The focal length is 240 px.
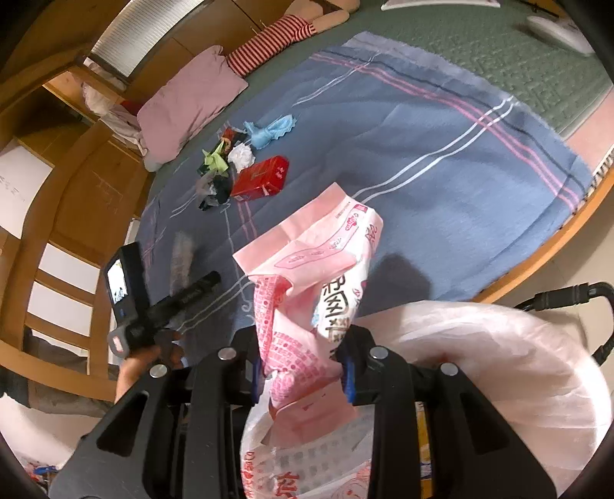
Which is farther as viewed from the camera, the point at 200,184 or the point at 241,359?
the point at 200,184

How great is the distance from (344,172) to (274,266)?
0.21 metres

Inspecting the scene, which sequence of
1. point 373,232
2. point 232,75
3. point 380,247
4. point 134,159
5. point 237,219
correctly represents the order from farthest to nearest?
point 134,159
point 232,75
point 237,219
point 380,247
point 373,232

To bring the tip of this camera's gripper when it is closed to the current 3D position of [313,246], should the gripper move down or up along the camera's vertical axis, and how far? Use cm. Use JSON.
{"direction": "up", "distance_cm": 3.8}

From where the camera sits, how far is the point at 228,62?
77.6 cm

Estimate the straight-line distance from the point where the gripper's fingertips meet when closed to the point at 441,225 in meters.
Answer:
0.15

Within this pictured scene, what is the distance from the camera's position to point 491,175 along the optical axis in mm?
173

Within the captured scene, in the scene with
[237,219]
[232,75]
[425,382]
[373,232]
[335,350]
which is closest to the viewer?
[425,382]

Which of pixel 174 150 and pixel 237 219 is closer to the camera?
pixel 237 219

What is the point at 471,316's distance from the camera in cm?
9.0

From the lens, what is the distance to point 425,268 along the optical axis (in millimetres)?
186

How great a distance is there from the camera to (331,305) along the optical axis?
91 millimetres

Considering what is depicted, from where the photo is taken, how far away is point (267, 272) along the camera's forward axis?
101 millimetres

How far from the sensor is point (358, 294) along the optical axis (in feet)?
0.31

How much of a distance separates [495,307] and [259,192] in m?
0.32

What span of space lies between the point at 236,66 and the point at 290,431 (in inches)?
45.00

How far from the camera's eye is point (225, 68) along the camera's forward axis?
0.74 meters

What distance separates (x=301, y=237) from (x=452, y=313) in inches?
3.37

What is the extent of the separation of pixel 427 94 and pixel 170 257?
1.851 ft

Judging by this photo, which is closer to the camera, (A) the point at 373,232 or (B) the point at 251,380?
(B) the point at 251,380

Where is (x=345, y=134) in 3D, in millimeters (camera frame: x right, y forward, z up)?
(58, 304, 163)

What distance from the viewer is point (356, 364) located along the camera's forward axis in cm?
7.5

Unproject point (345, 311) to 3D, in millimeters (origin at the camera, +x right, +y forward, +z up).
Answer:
(16, 90, -24)

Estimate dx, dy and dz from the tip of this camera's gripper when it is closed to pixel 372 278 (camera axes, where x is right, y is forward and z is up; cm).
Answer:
(6.1, 7.9, 0.9)

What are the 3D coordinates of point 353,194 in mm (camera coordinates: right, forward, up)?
(55, 254, 61)

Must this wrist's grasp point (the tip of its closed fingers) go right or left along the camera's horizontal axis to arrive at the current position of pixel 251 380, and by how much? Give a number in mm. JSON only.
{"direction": "left", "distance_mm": 19}

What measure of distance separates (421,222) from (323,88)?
0.37 meters
